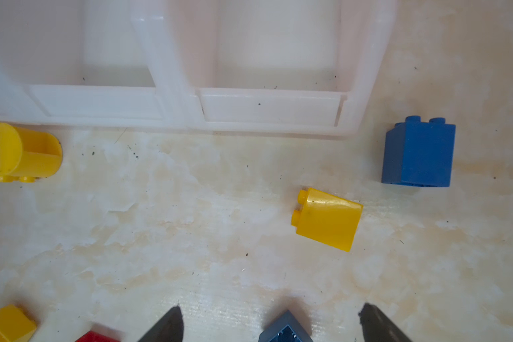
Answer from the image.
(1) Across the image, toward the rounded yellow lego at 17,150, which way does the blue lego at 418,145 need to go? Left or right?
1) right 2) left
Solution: 2
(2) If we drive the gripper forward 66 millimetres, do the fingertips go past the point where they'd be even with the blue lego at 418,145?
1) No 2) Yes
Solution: 1
